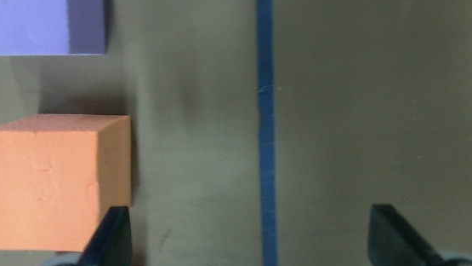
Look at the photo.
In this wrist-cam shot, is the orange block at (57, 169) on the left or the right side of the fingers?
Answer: In the photo, the orange block at (57, 169) is found to the left of the gripper.
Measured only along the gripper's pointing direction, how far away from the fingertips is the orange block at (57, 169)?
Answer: Depth-wise, along the approach, the orange block at (57, 169) lies in front of the fingers by 34 millimeters.
